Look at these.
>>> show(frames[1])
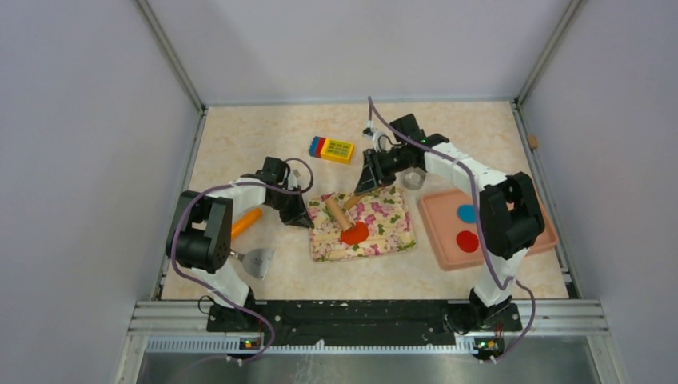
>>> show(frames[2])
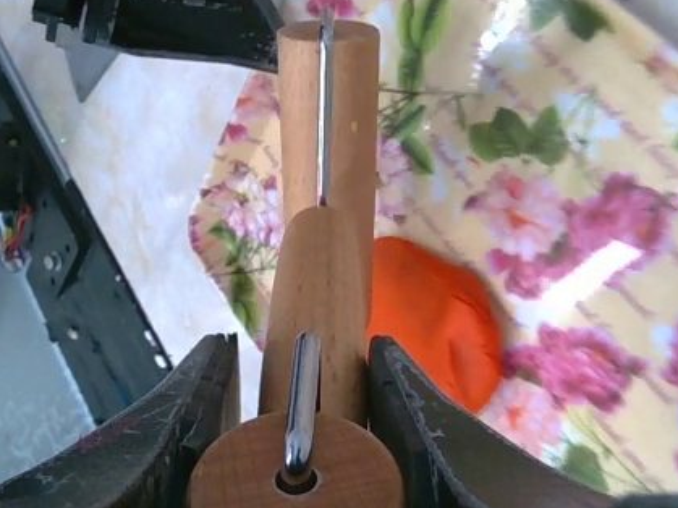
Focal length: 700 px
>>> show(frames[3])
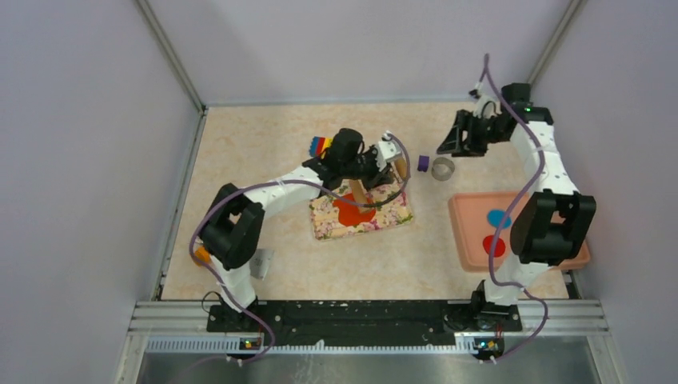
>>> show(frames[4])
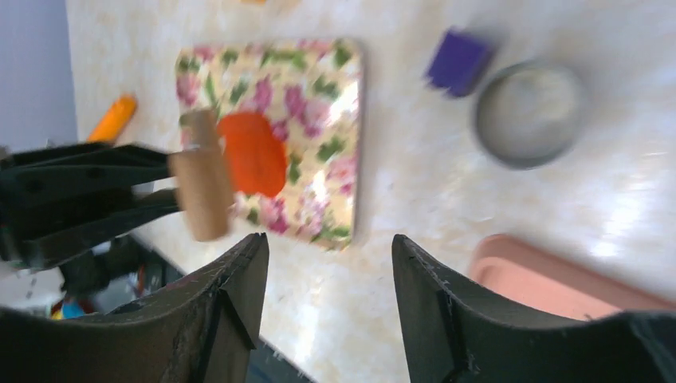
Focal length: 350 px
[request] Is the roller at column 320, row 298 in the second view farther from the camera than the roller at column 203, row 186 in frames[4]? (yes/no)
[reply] no
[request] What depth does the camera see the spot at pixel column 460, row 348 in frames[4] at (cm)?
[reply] 7
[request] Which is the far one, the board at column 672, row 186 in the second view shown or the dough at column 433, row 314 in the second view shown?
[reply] dough
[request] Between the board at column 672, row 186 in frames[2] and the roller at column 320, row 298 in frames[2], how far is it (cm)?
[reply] 13
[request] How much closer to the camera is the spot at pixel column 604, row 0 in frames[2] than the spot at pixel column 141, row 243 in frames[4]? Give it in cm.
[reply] 46
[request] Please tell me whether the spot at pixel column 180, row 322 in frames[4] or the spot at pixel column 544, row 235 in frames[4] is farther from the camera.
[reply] spot at pixel column 544, row 235 in frames[4]
